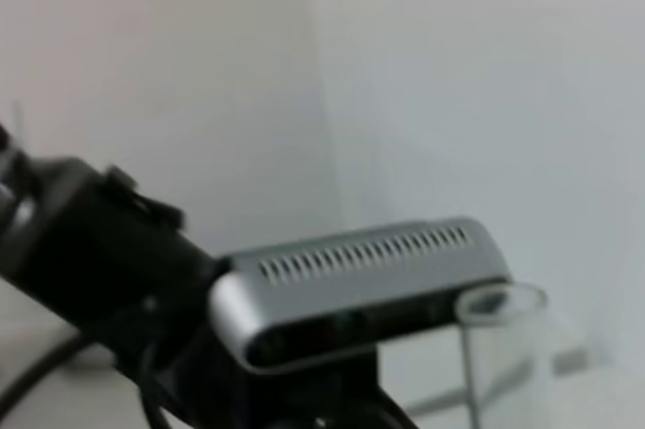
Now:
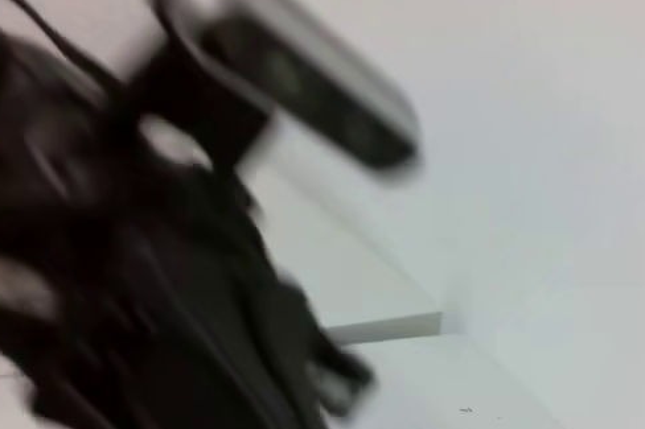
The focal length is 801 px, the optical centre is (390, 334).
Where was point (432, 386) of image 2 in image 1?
[586, 420]
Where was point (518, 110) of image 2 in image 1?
[615, 120]
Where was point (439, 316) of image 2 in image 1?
[582, 350]
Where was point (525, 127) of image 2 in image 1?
[626, 135]
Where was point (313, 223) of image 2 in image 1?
hidden
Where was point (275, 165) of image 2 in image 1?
hidden
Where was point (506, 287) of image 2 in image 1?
[644, 303]
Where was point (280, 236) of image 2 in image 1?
hidden
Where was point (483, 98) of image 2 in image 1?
[577, 120]
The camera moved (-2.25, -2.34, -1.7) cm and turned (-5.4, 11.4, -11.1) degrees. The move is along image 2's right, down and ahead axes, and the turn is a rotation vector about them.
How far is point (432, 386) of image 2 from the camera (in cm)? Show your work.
In image 1: (586, 420)
Lens distortion: small
Corrected for the turn = (586, 420) rotated by (5.4, -11.4, 11.1) degrees = (411, 363)
Shift in y = 363 - 386 = -23 px
Pixels from centre = 363 - 334 = 29 px
Depth = (focal length × move down - pixels from centre × move ahead) / shift = (801 × (-2.34) - 29 × (-1.7)) / (-23) = (-1874.34 - (-49.3)) / (-23) = -1825.04 / (-23) = 79.3 cm
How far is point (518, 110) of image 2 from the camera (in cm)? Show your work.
In image 1: (615, 120)
Lens distortion: small
Corrected for the turn = (615, 120) rotated by (5.4, -11.4, 11.1) degrees = (498, 80)
Shift in y = 80 - 110 = -30 px
Pixels from centre = 80 - 334 = -254 px
Depth = (focal length × move down - pixels from centre × move ahead) / shift = (801 × (-2.34) - (-254) × (-1.7)) / (-30) = (-1874.34 - 431.8) / (-30) = -2306.14 / (-30) = 76.9 cm
